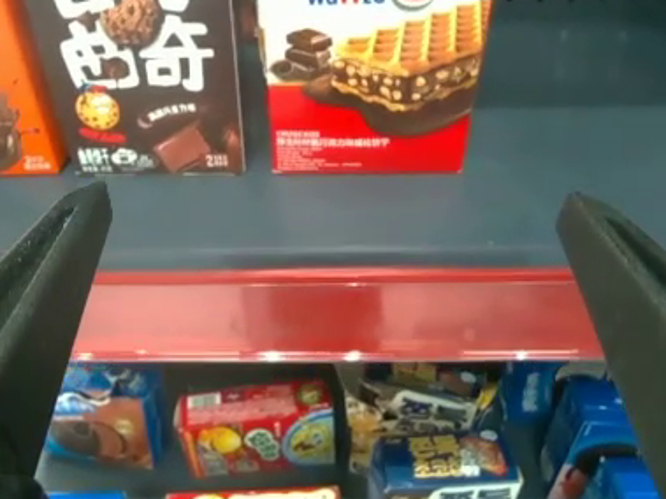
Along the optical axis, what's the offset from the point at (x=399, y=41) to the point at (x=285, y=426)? 30.4 cm.
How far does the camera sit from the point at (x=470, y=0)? 24.6 cm.
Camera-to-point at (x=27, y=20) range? 25.1 cm.
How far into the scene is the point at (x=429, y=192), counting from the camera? 28.7 cm.
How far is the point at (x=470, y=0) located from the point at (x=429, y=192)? 8.7 cm.
